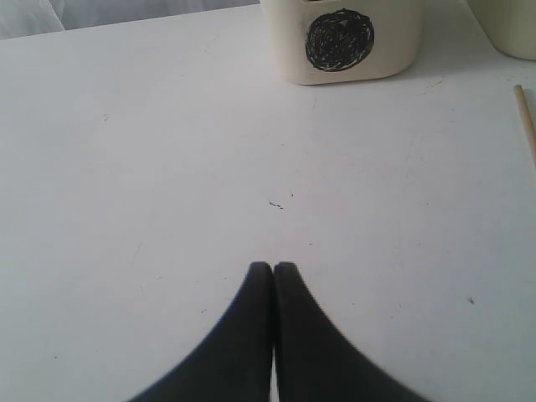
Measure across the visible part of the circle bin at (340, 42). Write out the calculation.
True span ≈ 14.2 cm
Edge pixels: (271, 42), (418, 42)
Span in the image = 418 − 271 = 147 px
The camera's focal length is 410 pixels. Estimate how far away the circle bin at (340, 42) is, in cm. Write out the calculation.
Depth = focal length × true span ÷ span in the image = 410 × 14.2 ÷ 147 = 39.6 cm
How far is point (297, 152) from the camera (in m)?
0.37
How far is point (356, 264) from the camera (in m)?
0.27
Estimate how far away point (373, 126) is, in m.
0.38
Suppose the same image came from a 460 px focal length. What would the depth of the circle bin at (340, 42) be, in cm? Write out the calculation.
Depth = focal length × true span ÷ span in the image = 460 × 14.2 ÷ 147 = 44.4 cm
